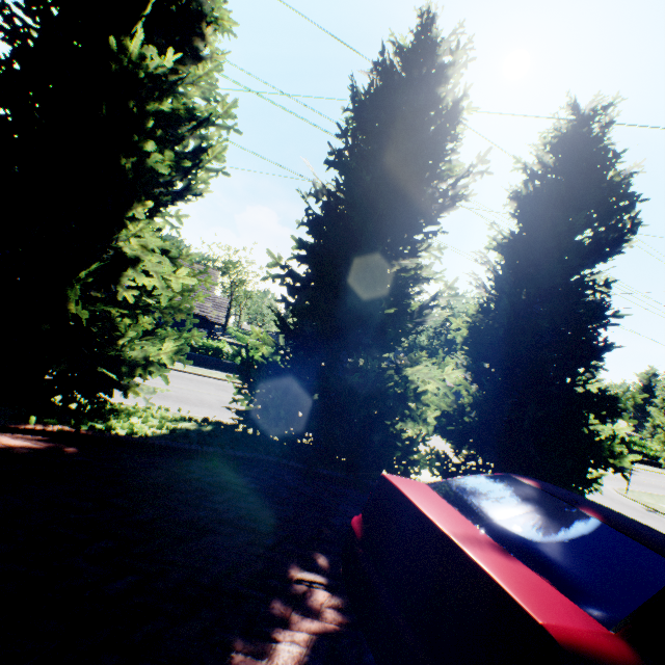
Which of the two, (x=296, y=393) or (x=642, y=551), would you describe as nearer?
(x=642, y=551)

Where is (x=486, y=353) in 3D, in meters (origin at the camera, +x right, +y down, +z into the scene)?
(4.32, 0.60, 9.30)

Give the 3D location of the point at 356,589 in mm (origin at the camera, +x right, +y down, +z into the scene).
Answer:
(164, 1722, 2227)

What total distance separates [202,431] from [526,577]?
5.02 meters

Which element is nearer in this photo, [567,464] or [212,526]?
[212,526]

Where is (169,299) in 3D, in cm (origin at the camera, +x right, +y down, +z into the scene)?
(-329, -66, 673)

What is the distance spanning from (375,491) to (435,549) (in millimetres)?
826

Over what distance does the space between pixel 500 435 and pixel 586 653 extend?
26.3 ft

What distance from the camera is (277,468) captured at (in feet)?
17.8

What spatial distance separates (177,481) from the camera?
383 centimetres

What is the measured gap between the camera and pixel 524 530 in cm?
210

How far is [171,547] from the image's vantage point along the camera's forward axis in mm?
2736

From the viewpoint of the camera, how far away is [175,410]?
1130cm

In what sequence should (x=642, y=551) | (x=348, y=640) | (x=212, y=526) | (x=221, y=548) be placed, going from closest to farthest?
1. (x=642, y=551)
2. (x=348, y=640)
3. (x=221, y=548)
4. (x=212, y=526)

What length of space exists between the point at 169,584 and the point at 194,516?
95 centimetres

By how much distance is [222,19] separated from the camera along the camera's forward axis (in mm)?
5957

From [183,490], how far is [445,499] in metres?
2.80

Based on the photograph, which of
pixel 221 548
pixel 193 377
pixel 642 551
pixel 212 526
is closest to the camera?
pixel 642 551

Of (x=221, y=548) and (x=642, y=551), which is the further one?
(x=221, y=548)

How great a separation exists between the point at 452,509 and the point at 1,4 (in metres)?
7.80

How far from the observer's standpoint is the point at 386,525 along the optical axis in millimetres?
2357

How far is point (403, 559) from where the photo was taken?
81.4 inches

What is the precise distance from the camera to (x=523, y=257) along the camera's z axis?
9.54 meters
